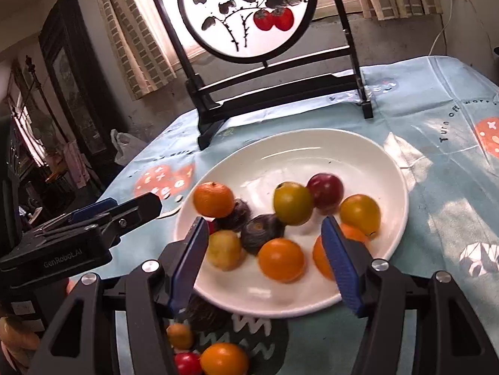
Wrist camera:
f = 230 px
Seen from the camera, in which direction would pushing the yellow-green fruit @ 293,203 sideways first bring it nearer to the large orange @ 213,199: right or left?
left
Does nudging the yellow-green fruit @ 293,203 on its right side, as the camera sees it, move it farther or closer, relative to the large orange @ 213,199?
closer
